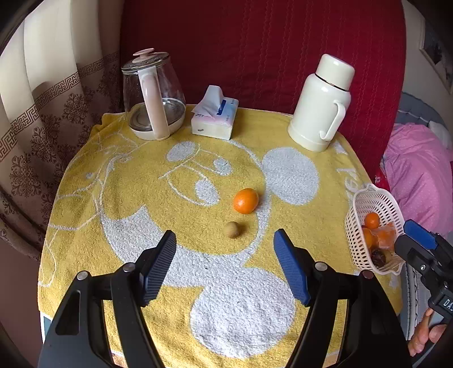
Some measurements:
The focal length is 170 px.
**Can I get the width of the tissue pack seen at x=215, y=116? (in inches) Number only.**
3.7

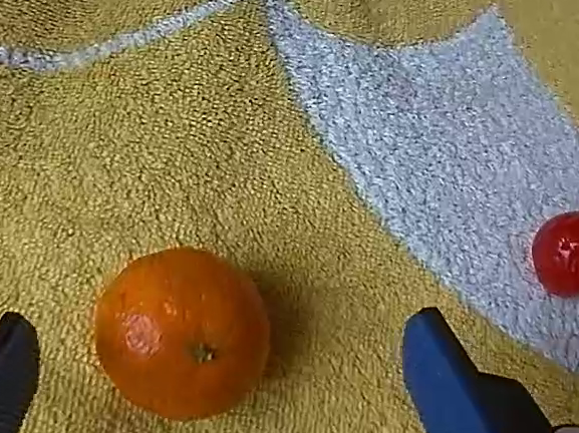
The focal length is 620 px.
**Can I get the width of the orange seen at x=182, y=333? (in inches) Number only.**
1.5

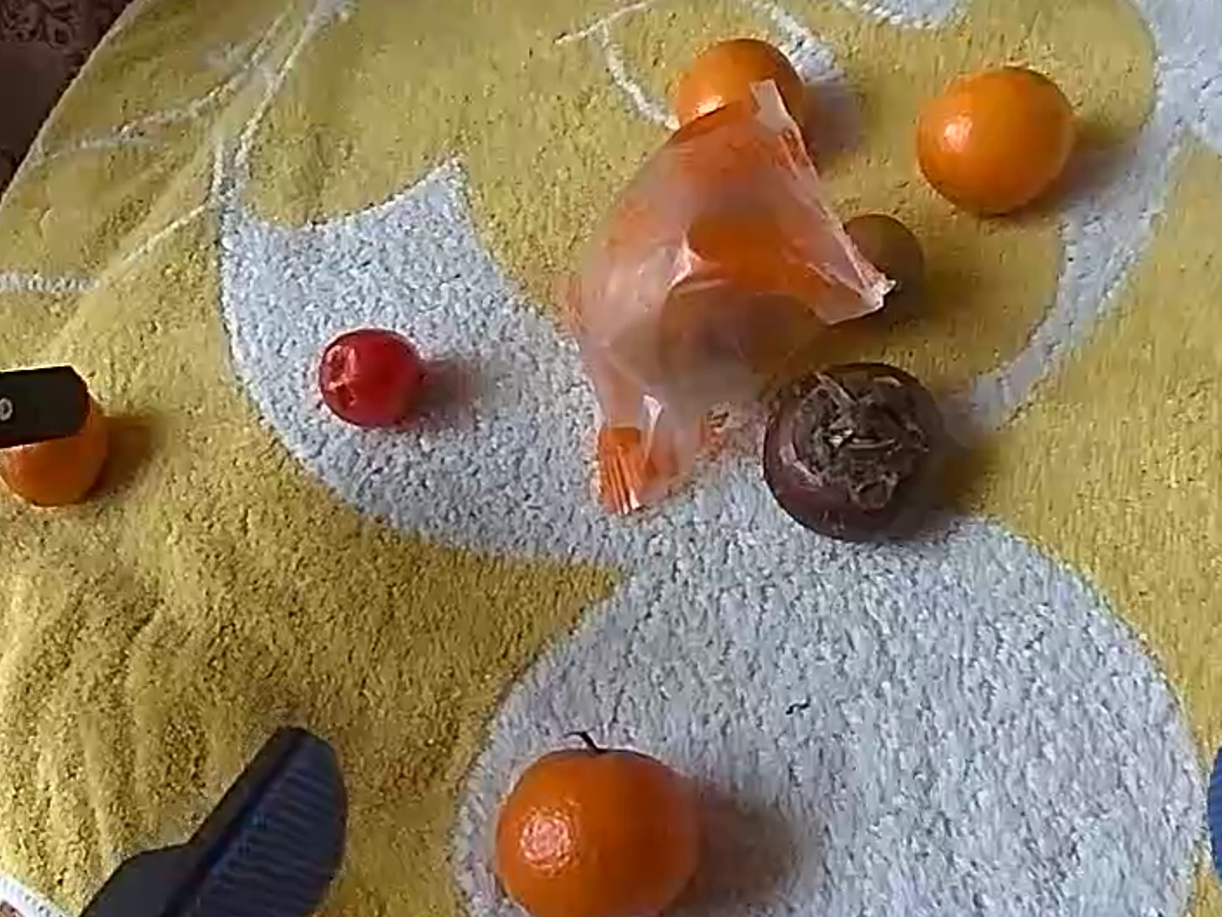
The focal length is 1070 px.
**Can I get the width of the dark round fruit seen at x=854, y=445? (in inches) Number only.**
1.4

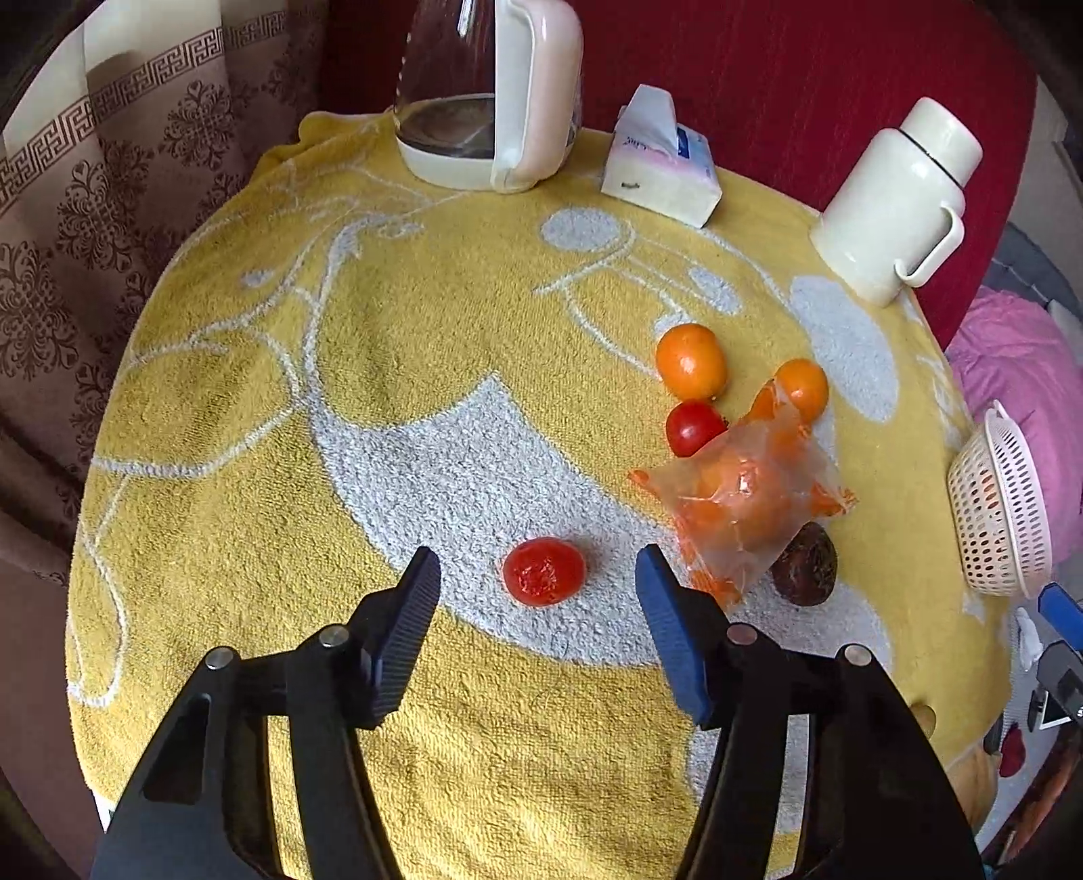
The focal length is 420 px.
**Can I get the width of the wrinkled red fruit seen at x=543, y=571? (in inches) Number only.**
1.2

